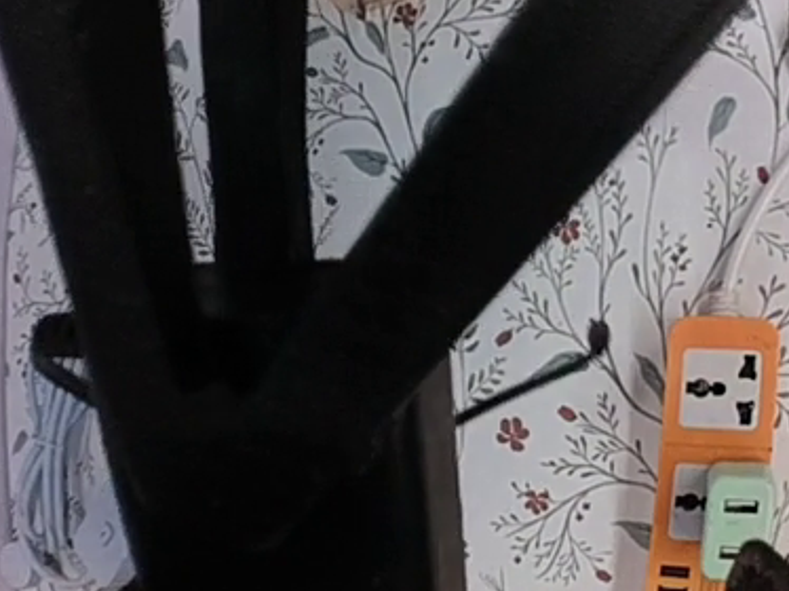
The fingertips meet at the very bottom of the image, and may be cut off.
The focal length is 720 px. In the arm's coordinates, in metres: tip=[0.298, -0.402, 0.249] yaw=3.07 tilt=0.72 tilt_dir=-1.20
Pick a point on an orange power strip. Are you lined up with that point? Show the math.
Orange power strip: pixel (722, 359)
Spot straight below the gripper: (469, 589)
Error right in the picture: about 0.033 m
Error up in the picture: about 0.033 m
Picture right, in the arm's axes = (cos(yaw), sin(yaw)) = (cos(3.07), sin(3.07)) = (-0.997, 0.072)
Picture up, in the arm's axes = (-sin(yaw), cos(yaw)) = (-0.072, -0.997)
Move = error right * picture right + error up * picture up = 0.033 * (-0.997, 0.072) + 0.033 * (-0.072, -0.997) = (-0.035, -0.031) m
New position = tip + move = (0.298, -0.402) + (-0.035, -0.031) = (0.263, -0.433) m
Length of the move = sqrt((-0.035)^2 + (-0.031)^2) = 0.047 m
Lined up (within 0.02 m)? 0.047 >= 0.02, so no
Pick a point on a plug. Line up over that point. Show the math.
Plug: pixel (741, 492)
Spot straight below the gripper: (469, 589)
Error right in the picture: about 0.040 m
Error up in the picture: about -0.016 m (as if seen from straight overhead; perspective puts the point's pixel above the landing spot)
Picture right, in the arm's axes = (cos(yaw), sin(yaw)) = (cos(3.07), sin(3.07)) = (-0.997, 0.072)
Picture up, in the arm's axes = (-sin(yaw), cos(yaw)) = (-0.072, -0.997)
Move = error right * picture right + error up * picture up = 0.040 * (-0.997, 0.072) + (-0.016) * (-0.072, -0.997) = (-0.039, 0.019) m
New position = tip + move = (0.298, -0.402) + (-0.039, 0.019) = (0.259, -0.383) m
Length of the move = sqrt((-0.039)^2 + 0.019^2) = 0.043 m
Lined up to begin with (within 0.02 m)? 0.043 >= 0.02, so no
